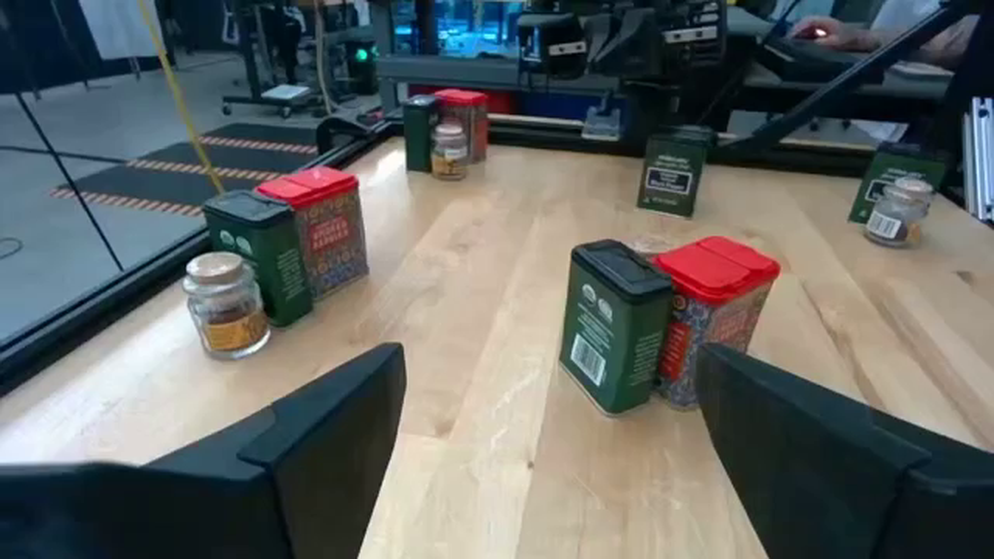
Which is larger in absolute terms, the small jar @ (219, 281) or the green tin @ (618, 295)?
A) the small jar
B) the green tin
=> B
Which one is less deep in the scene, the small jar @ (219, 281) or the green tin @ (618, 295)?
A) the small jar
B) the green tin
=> B
